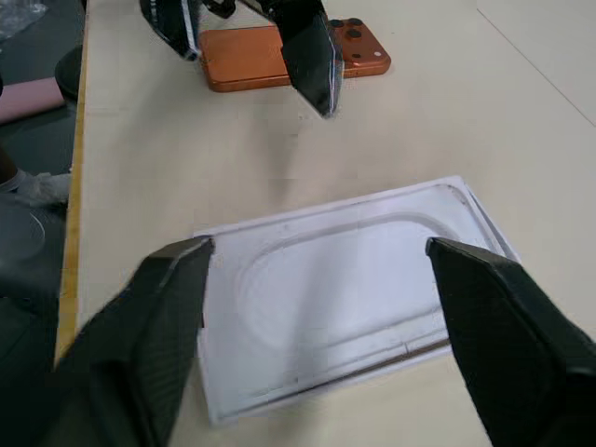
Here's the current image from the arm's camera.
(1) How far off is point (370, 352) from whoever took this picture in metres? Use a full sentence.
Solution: The depth of point (370, 352) is 0.173 m.
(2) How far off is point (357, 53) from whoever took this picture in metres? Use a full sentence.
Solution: The depth of point (357, 53) is 0.312 m.
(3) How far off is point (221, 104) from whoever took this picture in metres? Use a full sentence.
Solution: The depth of point (221, 104) is 0.273 m.
